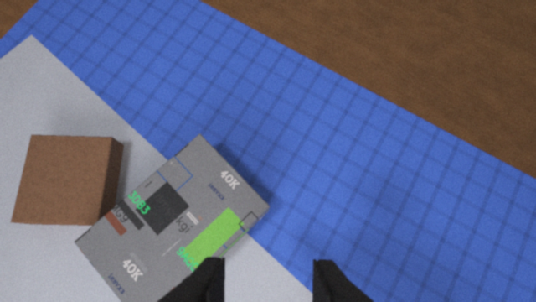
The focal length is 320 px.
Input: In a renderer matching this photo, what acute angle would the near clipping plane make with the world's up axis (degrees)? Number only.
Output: 74
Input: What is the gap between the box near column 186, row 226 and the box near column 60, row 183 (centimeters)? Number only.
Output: 0.4
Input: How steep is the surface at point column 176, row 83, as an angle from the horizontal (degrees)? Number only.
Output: 0
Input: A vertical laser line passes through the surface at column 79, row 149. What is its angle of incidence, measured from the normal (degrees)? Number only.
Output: 0
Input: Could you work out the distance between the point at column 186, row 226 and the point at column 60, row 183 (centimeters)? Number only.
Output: 12.2
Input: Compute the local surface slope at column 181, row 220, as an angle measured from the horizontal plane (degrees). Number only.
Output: 0
